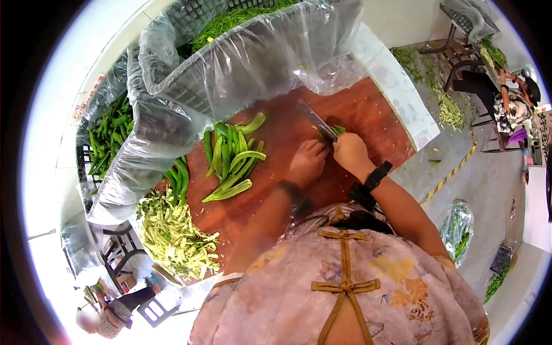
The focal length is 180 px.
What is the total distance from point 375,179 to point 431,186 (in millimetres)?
1329

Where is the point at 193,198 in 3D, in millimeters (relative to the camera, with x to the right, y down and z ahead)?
(-306, 49, 491)

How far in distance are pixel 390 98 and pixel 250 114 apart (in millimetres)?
451

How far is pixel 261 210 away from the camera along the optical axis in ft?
1.240

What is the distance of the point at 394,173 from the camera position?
1.124 meters

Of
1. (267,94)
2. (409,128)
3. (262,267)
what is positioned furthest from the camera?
(409,128)

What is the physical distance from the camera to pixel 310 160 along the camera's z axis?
42.6 centimetres

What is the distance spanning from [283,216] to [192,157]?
0.335m

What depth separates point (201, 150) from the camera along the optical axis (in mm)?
481

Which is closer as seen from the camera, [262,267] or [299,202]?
[262,267]

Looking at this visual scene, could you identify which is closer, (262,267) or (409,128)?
(262,267)

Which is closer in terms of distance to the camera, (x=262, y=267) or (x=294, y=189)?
(x=262, y=267)

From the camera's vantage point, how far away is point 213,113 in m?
0.396

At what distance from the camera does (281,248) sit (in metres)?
0.257

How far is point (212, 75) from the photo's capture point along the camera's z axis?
0.260m

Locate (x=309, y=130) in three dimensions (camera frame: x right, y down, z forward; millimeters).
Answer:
(48, -143, 467)

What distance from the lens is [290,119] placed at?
47.0 cm

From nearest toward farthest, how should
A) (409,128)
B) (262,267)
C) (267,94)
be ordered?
(262,267) → (267,94) → (409,128)

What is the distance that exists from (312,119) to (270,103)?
133 mm

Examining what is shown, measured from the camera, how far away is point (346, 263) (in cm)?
21.9

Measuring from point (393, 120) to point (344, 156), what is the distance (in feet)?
0.871

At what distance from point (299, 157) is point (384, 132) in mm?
273

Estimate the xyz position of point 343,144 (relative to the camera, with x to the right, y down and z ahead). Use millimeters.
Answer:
(113, -82, 367)
